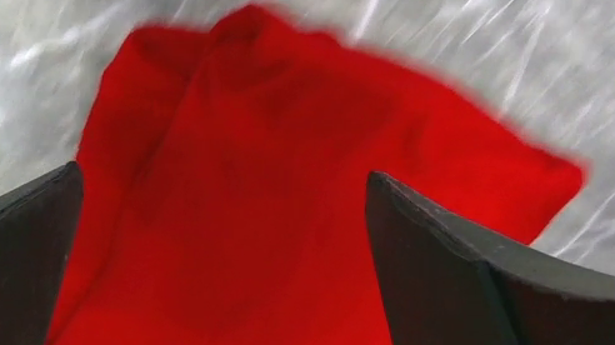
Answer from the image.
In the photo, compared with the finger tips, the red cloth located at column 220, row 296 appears lower.
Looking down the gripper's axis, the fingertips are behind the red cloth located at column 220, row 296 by 7mm.
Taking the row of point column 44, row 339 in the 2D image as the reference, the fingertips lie above it.
